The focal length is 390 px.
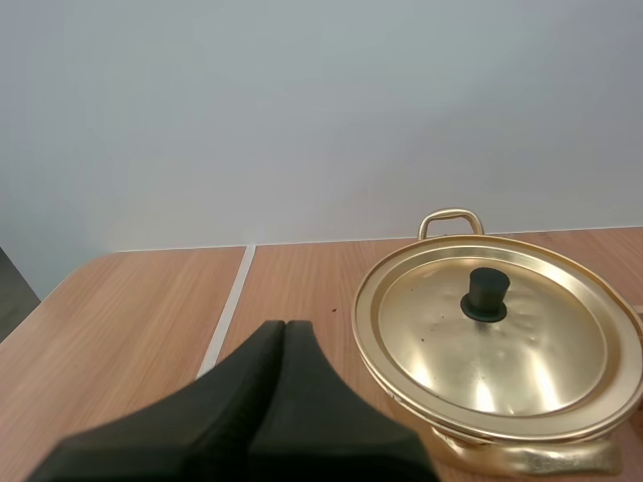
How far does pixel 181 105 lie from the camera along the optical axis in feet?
1.284

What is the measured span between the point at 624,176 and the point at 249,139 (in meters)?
0.391

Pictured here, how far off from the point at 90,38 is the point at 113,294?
25.7cm

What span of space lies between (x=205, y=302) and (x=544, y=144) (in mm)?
378

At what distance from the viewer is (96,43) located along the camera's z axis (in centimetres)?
36.2

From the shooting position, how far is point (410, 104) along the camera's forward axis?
37.7cm

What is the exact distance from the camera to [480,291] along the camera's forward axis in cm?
23.2

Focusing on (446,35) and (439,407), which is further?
(446,35)

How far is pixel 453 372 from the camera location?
215 mm

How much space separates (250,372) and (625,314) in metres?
0.252

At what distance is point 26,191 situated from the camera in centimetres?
45.9

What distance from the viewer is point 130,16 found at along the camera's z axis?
347mm

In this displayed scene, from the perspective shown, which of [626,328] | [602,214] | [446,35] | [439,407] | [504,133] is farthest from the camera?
[602,214]

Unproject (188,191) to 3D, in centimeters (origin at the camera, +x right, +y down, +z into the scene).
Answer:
(-16.0, -5.6, 44.6)

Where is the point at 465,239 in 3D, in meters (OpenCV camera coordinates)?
(0.110, 0.000, 0.313)

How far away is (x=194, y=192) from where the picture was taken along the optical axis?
44.7cm

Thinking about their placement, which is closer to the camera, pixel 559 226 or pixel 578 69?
pixel 578 69
